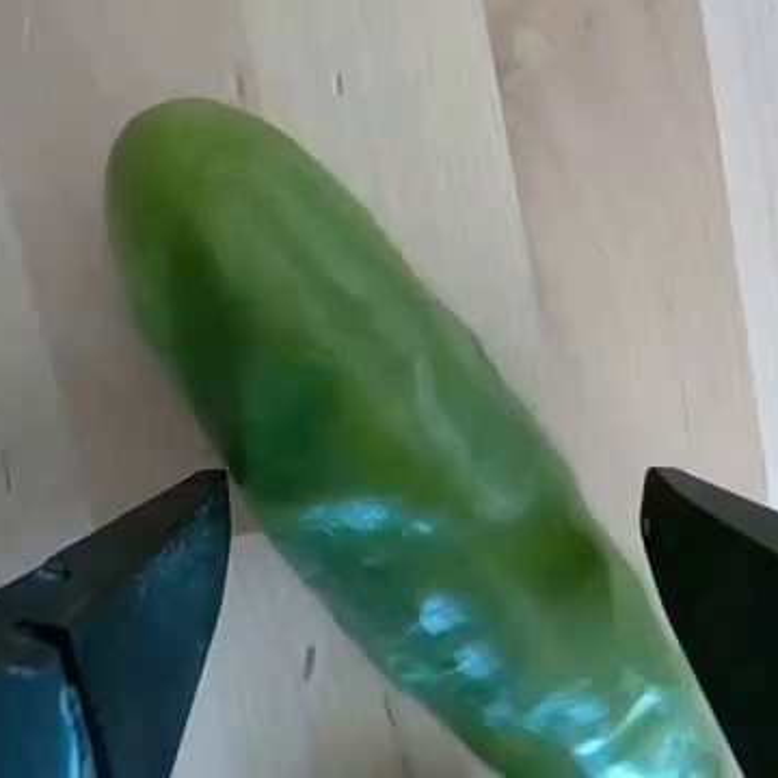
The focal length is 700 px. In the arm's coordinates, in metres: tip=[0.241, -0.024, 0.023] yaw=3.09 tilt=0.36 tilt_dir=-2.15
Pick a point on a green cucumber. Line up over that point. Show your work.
Green cucumber: at (398, 467)
Spot straight below the gripper: (431, 507)
Offset right in the image ≈ -0.005 m
Offset up in the image ≈ 0.007 m
Image right, in the arm's axes = (cos(yaw), sin(yaw)) = (cos(3.09), sin(3.09)) = (-0.999, 0.052)
Image up, in the arm's axes = (-sin(yaw), cos(yaw)) = (-0.052, -0.999)
Move = offset right * image right + offset up * image up = -0.005 * (-0.999, 0.052) + 0.007 * (-0.052, -0.999) = (0.005, -0.007) m
New position = tip + move = (0.241, -0.024) + (0.005, -0.007) = (0.246, -0.031) m
Distance to move = sqrt(0.005^2 + (-0.007)^2) = 0.009 m
Lined up before moving (within 0.02 m)? 0.009 < 0.02, so yes
